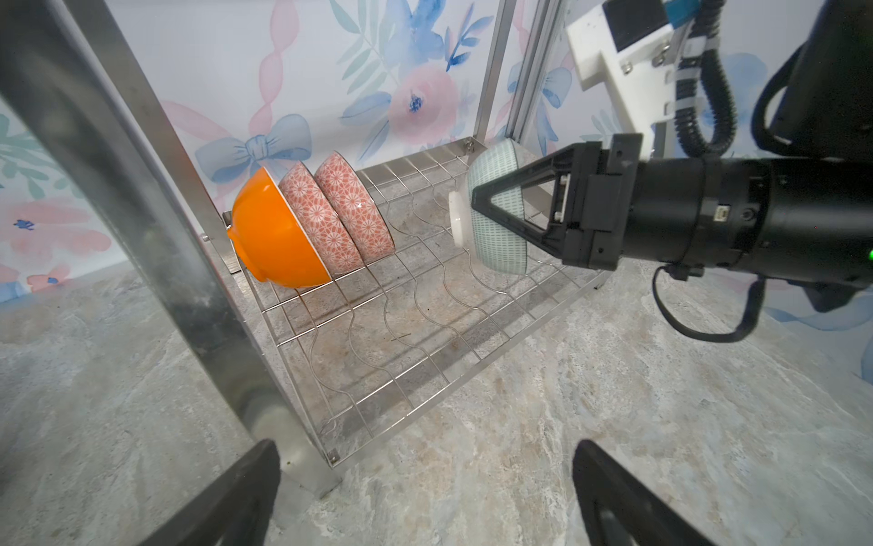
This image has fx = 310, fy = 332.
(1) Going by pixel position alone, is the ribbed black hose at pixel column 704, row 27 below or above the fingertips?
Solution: above
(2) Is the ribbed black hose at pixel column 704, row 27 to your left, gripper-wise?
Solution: no
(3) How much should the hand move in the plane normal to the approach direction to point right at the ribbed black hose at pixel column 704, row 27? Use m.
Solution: right by 0.144 metres, up by 0.125 metres
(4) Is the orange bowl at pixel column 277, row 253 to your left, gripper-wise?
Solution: yes
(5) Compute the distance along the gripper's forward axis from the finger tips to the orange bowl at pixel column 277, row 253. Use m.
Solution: 0.185 metres
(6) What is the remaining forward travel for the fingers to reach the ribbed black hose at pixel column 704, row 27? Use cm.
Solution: 13.2 centimetres
